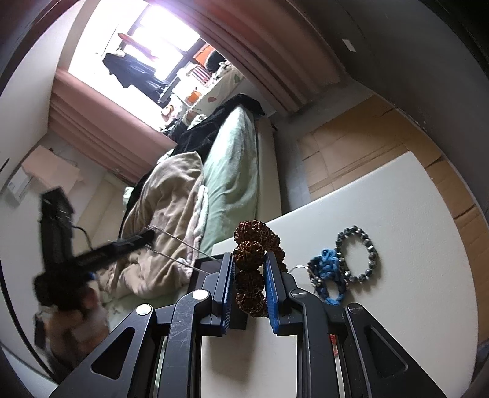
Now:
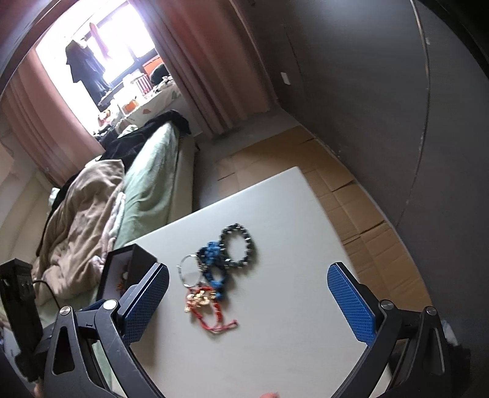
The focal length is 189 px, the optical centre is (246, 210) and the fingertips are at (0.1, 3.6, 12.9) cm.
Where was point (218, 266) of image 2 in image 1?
[335, 281]
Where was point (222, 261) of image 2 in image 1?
[341, 275]
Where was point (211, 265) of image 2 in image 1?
[326, 279]
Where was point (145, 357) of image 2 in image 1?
[236, 371]
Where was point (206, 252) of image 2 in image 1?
[320, 263]
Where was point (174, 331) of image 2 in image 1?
[274, 350]
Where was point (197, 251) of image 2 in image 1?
[308, 262]
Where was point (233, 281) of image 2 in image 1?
[353, 299]
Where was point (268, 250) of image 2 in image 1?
[391, 260]
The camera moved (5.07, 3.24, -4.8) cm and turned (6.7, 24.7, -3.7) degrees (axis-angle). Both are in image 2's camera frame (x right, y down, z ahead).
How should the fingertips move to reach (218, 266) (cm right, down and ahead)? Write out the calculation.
Same point in image 1: (335, 281)
Lens distortion: too large to triangulate
Depth by eye ≈ 25.1 cm
Right of the camera ≈ -4.0 cm
Down from the camera ≈ 7.7 cm
From the fingertips = (right, down, depth) − fingertips = (-4.0, 7.7, 25.1) − (0.1, 3.6, 12.9) = (-4.1, 4.1, 12.2) cm
Between the fingers? no
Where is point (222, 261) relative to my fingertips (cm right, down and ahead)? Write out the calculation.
Same point in image 1: (341, 275)
Lens distortion: too large to triangulate
Depth by eye ≈ 25.1 cm
Right of the camera ≈ -3.4 cm
Down from the camera ≈ 6.9 cm
From the fingertips = (right, down, depth) − fingertips = (-3.4, 6.9, 25.1) − (0.1, 3.6, 12.9) = (-3.5, 3.3, 12.2) cm
Between the fingers? no
